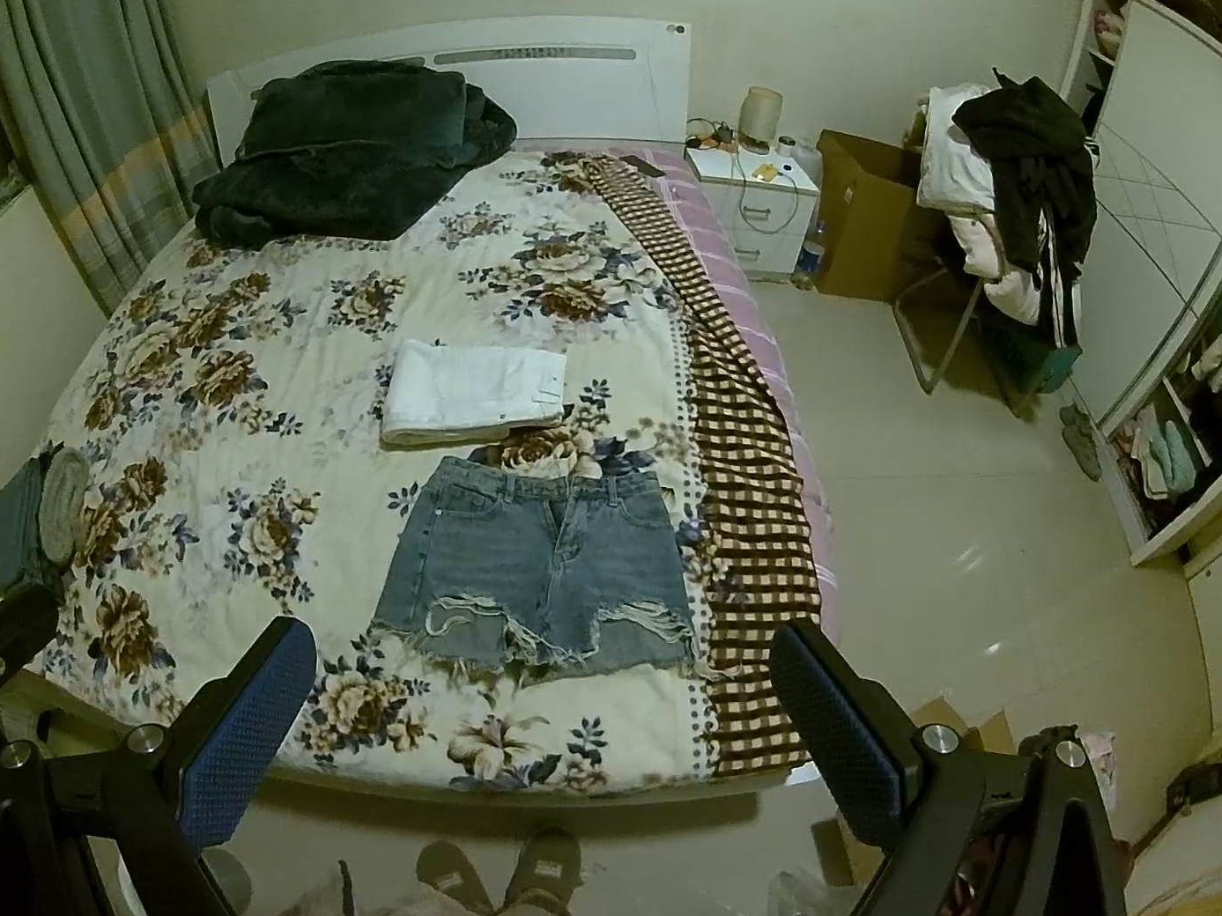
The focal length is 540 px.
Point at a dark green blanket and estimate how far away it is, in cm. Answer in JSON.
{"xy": [348, 147], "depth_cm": 143.1}
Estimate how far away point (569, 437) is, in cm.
101.6
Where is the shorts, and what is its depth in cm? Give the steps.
Pixel: (504, 568)
Edge pixels: (393, 558), (682, 581)
Apparent span = sqrt((682 - 393)^2 + (581 - 558)^2) = 290 px
Actual span ≈ 47.9 cm
Distance = focal length * actual span / apparent span = 540 * 47.9 / 290 = 89.2 cm
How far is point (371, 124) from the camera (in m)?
1.47
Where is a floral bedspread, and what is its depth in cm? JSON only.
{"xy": [245, 497], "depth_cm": 96.6}
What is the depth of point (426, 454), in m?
1.01
